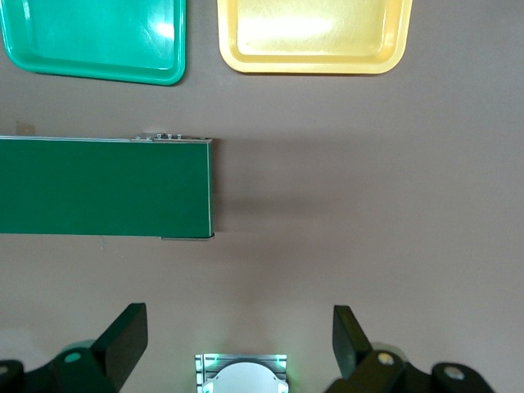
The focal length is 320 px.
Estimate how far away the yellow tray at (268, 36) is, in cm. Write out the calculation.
Real size ≈ 26.3 cm
Opposite edges: (219, 36), (406, 36)
Apparent size = 406 - 219 = 187 px
Distance = focal length · real size / apparent size = 320 · 26.3 / 187 = 45.0 cm
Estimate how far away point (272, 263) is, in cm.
59.7
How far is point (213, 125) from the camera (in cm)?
50.8
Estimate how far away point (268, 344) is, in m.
0.667
